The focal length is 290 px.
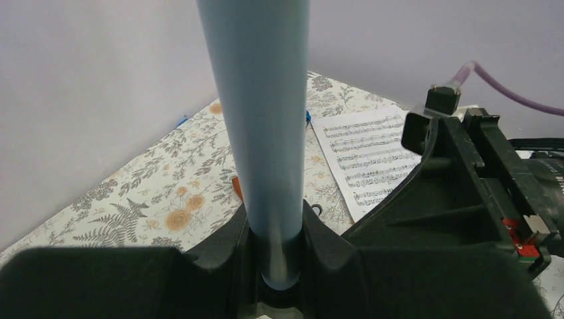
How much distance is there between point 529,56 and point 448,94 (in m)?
0.47

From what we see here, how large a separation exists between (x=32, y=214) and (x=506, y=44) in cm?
88.7

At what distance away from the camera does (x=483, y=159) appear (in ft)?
0.55

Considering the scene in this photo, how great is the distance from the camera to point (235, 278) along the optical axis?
0.08 metres

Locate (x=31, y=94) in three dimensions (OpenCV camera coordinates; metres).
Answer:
(-0.346, -0.094, 0.388)

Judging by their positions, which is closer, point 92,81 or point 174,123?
point 92,81

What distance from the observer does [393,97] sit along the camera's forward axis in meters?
0.73

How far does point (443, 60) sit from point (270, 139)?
681mm

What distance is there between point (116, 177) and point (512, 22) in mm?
780

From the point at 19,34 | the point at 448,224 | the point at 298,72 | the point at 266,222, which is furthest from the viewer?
the point at 19,34

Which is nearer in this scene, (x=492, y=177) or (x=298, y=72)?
(x=298, y=72)

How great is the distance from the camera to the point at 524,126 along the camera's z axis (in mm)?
602

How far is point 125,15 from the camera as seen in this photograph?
1.458 feet

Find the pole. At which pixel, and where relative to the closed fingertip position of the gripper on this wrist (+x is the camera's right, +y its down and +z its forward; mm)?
[263,119], offset (-2, -28, -86)

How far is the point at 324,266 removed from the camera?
2.47 inches

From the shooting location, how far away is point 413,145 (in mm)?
252

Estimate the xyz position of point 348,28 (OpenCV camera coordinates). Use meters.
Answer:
(0.157, -0.324, 0.689)

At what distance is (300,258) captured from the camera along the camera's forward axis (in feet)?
0.35
